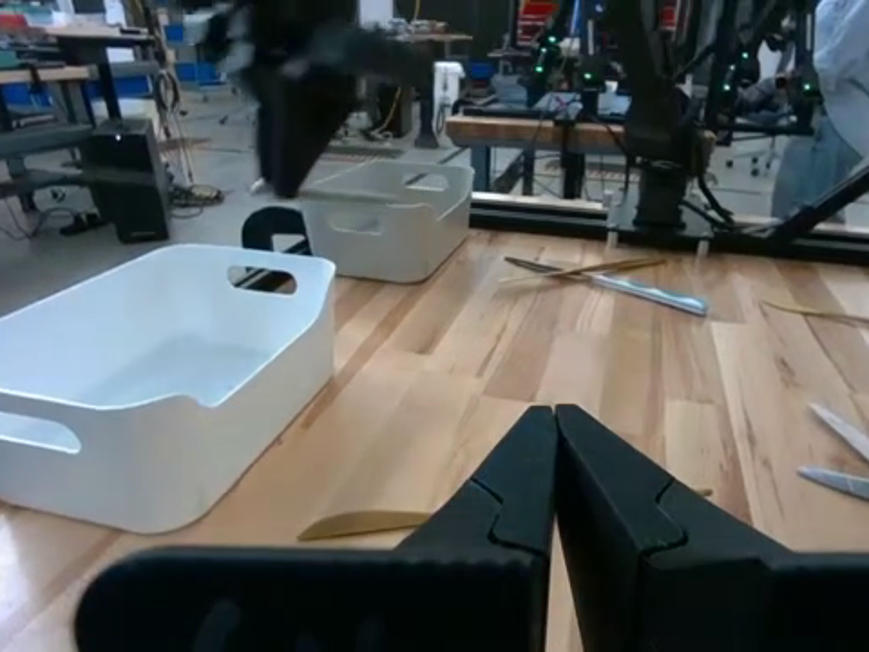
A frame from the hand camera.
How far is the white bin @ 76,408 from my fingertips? 24.2 centimetres.
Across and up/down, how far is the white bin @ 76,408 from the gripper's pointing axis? 19.6 centimetres to the left, 6.2 centimetres down.
